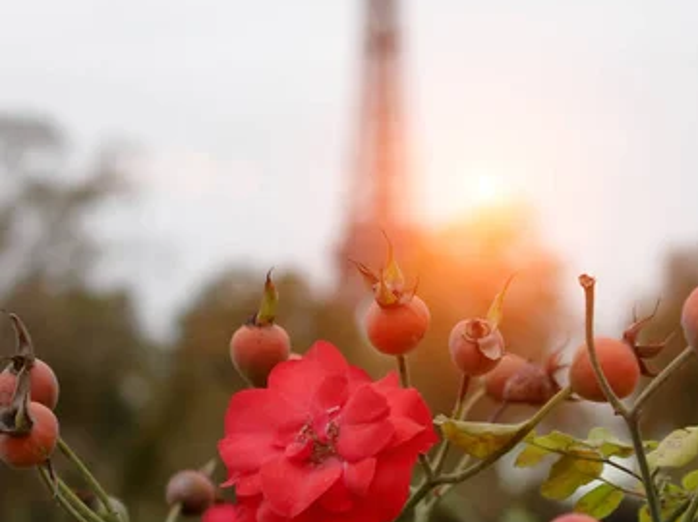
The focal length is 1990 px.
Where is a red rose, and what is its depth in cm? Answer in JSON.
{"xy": [323, 447], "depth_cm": 64.1}
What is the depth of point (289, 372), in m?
0.673
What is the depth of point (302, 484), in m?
0.624
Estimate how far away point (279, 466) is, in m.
0.630
